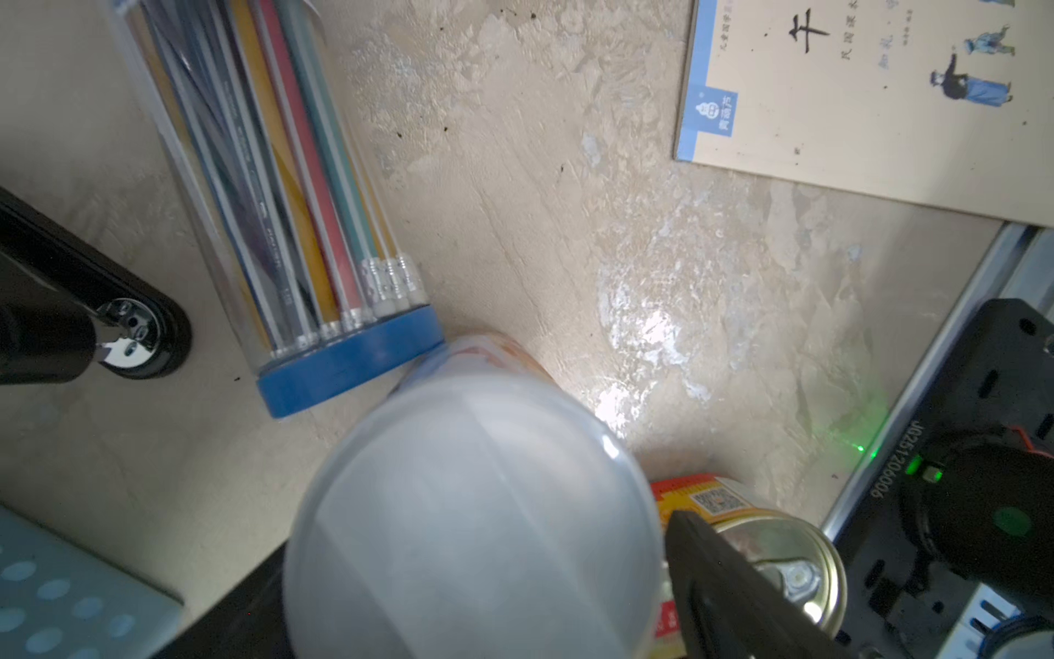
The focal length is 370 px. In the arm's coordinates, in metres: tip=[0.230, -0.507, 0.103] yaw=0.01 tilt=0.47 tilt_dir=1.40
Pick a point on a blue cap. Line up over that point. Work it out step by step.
Blue cap: at (327, 372)
Where the gripper would land: (498, 432)
Error right in the picture: about -0.052 m
Error up in the picture: about 0.038 m
Picture right, in the arm's axes = (cos(yaw), sin(yaw)) = (cos(0.01), sin(0.01)) = (1.000, 0.010)
Picture up, in the arm's axes = (-sin(yaw), cos(yaw)) = (-0.010, 1.000)
Move = error right * picture right + error up * picture up = -0.052 * (1.000, 0.010) + 0.038 * (-0.010, 1.000) = (-0.052, 0.037) m
Goal = tip + move = (0.230, -0.507) + (-0.052, 0.037) = (0.178, -0.470) m
Length of the move = sqrt((-0.052)^2 + 0.037^2) = 0.064 m
Lined up to begin with (within 0.02 m)? 0.064 >= 0.02, so no
